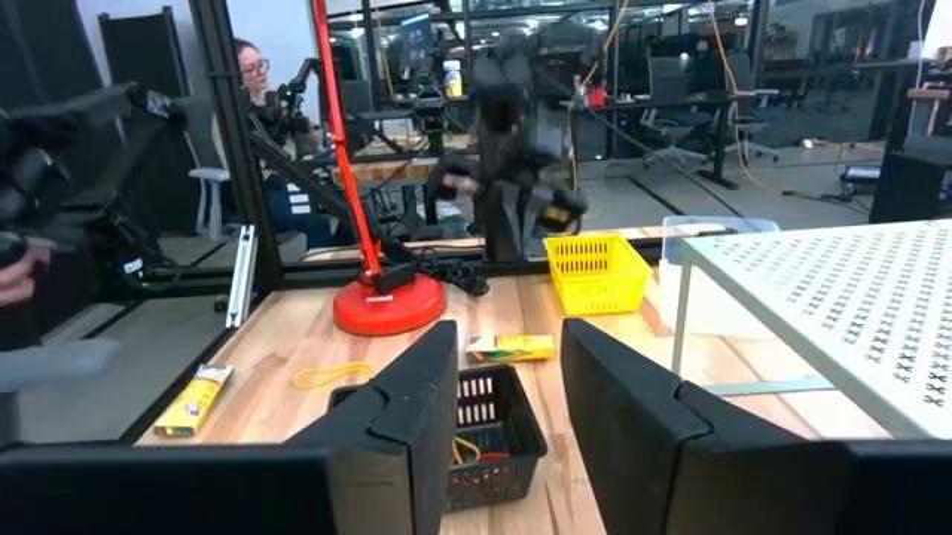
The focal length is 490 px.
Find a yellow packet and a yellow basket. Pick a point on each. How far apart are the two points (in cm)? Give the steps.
Yellow packet: pixel (183, 416), depth ≈ 44.3 cm
Yellow basket: pixel (600, 259), depth ≈ 71.1 cm
Offset in the image plane ≈ 47.6 cm
Depth offset = 71.1 - 44.3 = 26.8 cm
Total distance = √(offset in the image plane² + depth offset²) = √(47.6² + 26.8²) = 54.6 cm
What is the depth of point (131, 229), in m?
0.741
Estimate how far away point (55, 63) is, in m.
2.826
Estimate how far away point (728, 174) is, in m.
4.274
